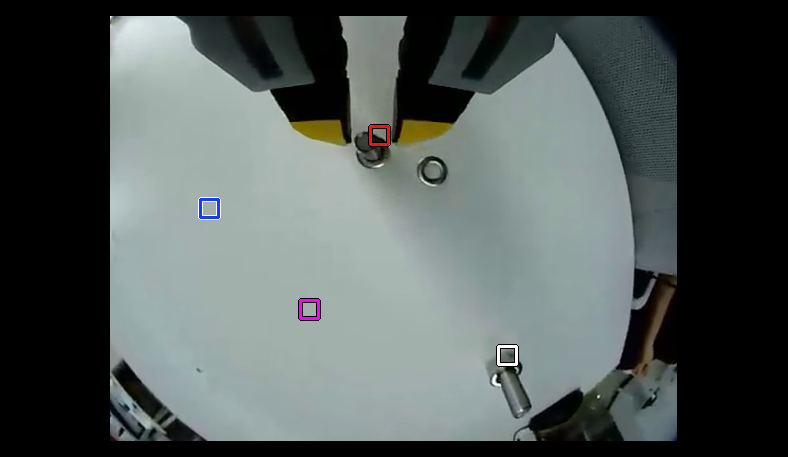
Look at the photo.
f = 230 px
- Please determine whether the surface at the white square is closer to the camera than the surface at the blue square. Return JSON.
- {"value": false}
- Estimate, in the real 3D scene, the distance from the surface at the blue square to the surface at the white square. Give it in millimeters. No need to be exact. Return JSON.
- {"value_mm": 304}
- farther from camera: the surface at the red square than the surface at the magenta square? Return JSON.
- {"value": false}
